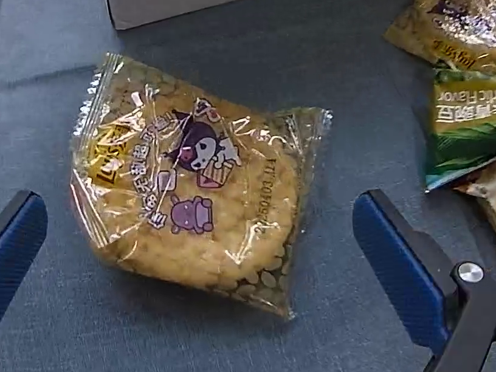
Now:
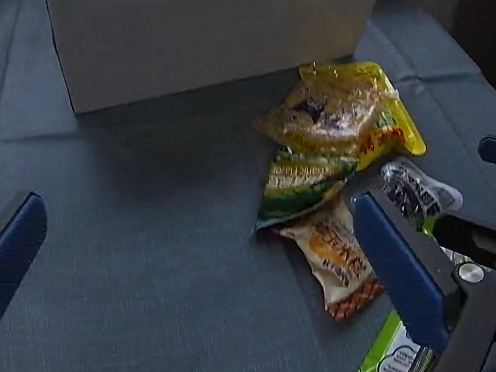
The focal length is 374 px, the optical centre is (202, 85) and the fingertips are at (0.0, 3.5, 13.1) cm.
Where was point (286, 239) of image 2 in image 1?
[474, 198]
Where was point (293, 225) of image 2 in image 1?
[479, 177]
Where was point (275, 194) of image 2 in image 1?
[457, 131]
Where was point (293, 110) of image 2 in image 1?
[432, 14]
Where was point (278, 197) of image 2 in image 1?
[464, 136]
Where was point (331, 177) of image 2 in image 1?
out of view
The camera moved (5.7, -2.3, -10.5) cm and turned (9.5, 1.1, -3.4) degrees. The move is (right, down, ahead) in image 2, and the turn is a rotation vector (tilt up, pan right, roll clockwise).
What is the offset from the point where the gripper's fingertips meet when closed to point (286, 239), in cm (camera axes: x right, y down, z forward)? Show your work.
In image 1: (474, 198)
Lens distortion: too large to triangulate
Depth ≈ 23.6 cm
Right of the camera ≈ 5.7 cm
Down from the camera ≈ 10.5 cm
From the fingertips = (right, down, depth) − fingertips = (5.7, 10.5, 23.6) − (0.0, 3.5, 13.1) = (5.7, 7.0, 10.5) cm
Between the fingers? no
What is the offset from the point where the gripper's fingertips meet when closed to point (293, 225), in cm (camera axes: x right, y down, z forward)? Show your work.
In image 1: (479, 177)
Lens distortion: too large to triangulate
Depth ≈ 22.7 cm
Right of the camera ≈ 5.9 cm
Down from the camera ≈ 9.1 cm
From the fingertips = (right, down, depth) − fingertips = (5.9, 9.1, 22.7) − (0.0, 3.5, 13.1) = (5.9, 5.6, 9.6) cm
Between the fingers? no
